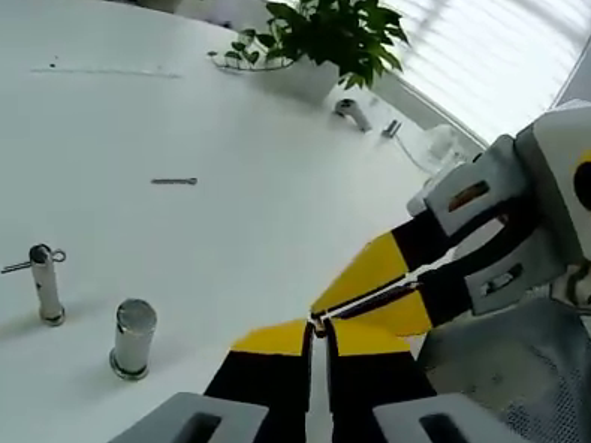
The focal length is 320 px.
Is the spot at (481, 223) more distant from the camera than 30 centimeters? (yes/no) No
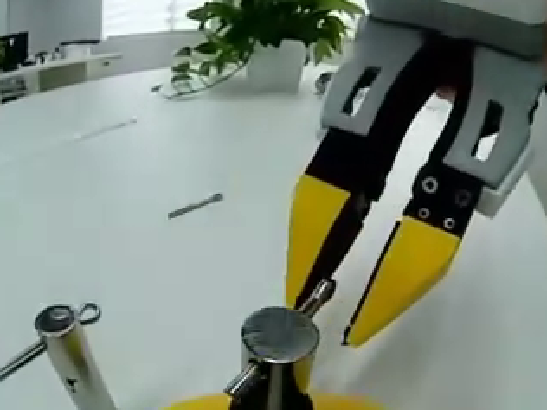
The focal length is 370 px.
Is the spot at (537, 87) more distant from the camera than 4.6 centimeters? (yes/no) Yes
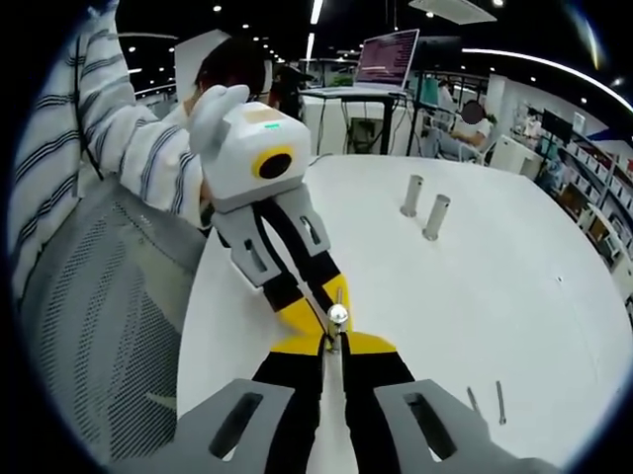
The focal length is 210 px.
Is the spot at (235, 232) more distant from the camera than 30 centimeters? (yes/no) No
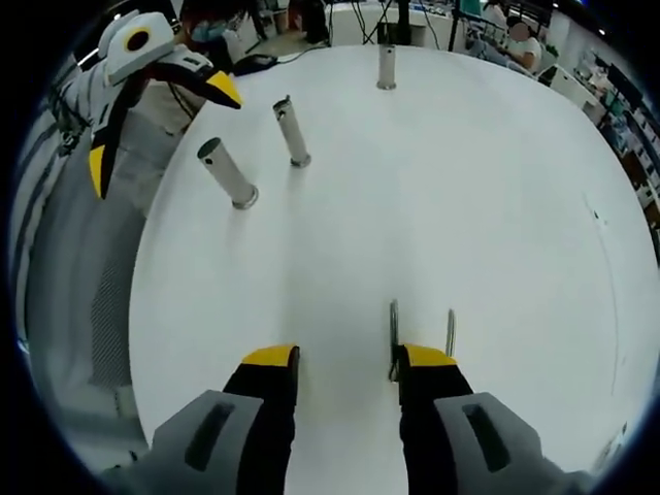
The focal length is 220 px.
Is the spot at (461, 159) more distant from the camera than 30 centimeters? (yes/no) No
